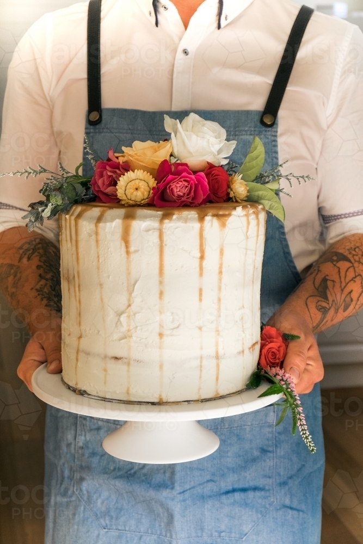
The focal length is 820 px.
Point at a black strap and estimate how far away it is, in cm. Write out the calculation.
Location: (285, 67)
Edges: (265, 126), (307, 6)
Size in the image = √((307 − 265)² + (126 − 6)²) = 127 px
Physical size ≈ 18.4 cm
Distance = focal length × physical size / size in the image = 820 × 18.4 / 127 = 118.8 cm
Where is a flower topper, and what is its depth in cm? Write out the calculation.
Location: (280, 379)
Edges: (263, 328), (311, 452)
Size in the image = √((311 − 263)² + (452 − 328)²) = 133 px
Physical size ≈ 15.9 cm
Distance = focal length × physical size / size in the image = 820 × 15.9 / 133 = 98.0 cm
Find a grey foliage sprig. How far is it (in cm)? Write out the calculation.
Location: (280, 175)
Edges: (257, 175), (313, 178)
Size in the image = √((313 − 257)² + (178 − 175)²) = 56 px
Physical size ≈ 6.8 cm
Distance = focal length × physical size / size in the image = 820 × 6.8 / 56 = 99.6 cm
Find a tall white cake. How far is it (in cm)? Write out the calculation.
Location: (161, 300)
Edges: (63, 347), (262, 251)
Size in the image = √((262 − 63)² + (347 − 251)²) = 221 px
Physical size ≈ 24.9 cm
Distance = focal length × physical size / size in the image = 820 × 24.9 / 221 = 92.4 cm
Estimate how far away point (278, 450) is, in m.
1.246
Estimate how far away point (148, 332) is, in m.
0.920
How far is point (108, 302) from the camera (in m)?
0.928
